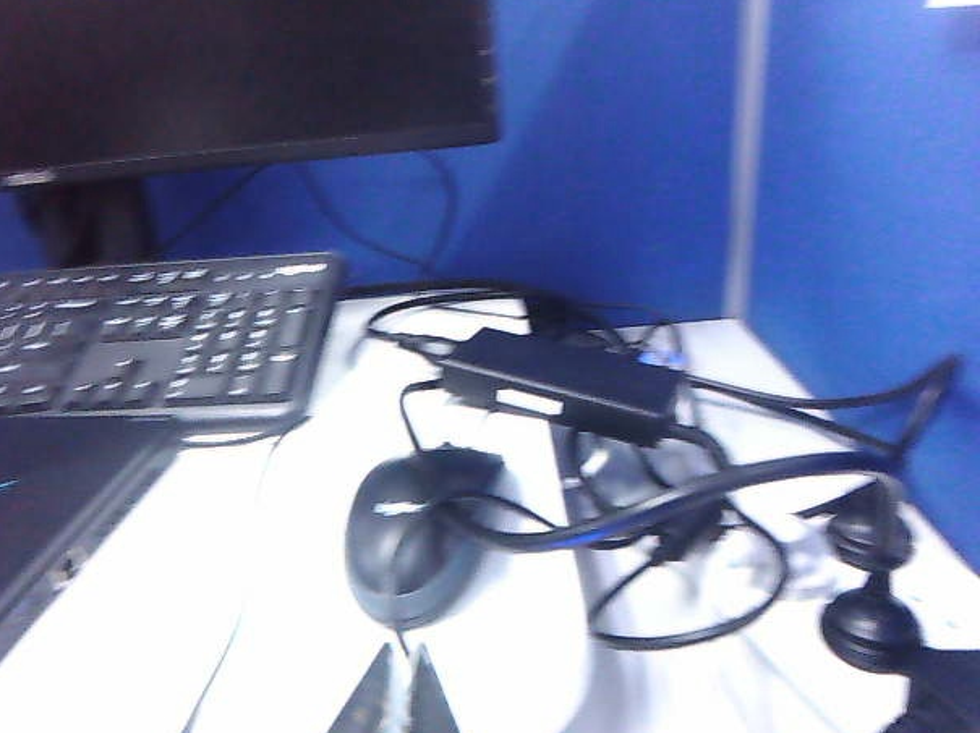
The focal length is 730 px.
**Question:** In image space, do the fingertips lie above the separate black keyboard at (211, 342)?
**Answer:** No.

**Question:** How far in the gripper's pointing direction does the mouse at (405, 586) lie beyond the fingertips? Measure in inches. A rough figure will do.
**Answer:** Approx. 5 in.

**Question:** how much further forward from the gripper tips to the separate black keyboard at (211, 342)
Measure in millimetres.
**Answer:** Approx. 338 mm.

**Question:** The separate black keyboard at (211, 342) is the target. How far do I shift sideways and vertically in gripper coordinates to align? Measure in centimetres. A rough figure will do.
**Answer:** Left: 16 cm, then down: 15 cm.

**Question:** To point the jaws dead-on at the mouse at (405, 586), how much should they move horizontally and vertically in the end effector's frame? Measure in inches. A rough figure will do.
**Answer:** Left: 1 in, then down: 5 in.

